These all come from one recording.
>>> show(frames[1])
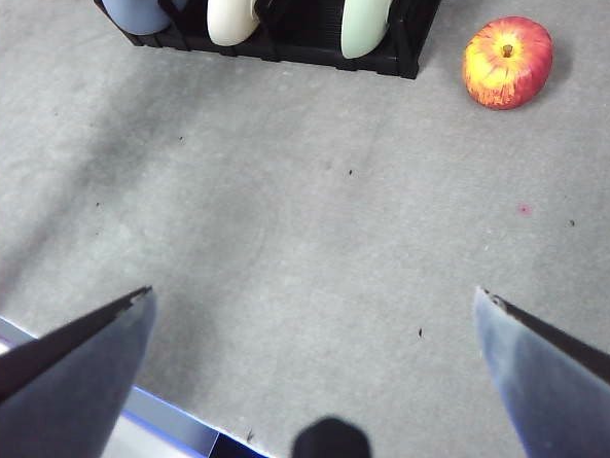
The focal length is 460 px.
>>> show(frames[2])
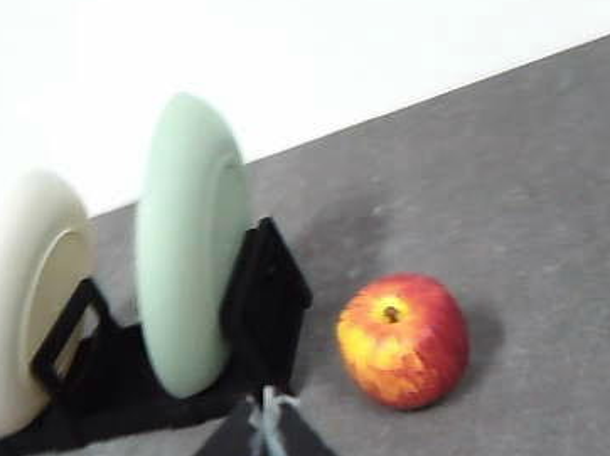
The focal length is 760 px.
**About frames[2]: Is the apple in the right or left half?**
right

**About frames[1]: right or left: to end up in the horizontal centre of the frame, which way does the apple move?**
left

